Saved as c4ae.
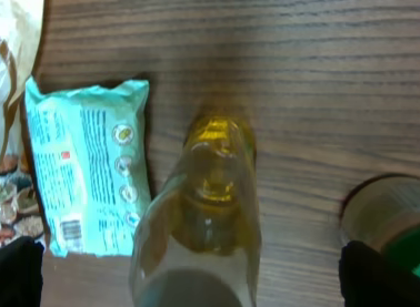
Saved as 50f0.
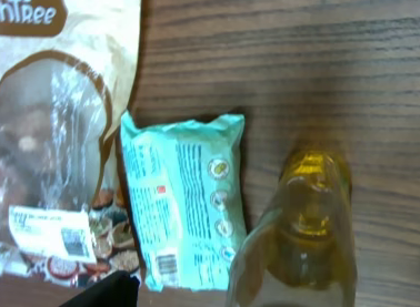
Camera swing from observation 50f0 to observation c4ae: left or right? right
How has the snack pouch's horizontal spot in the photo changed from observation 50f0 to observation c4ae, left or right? left
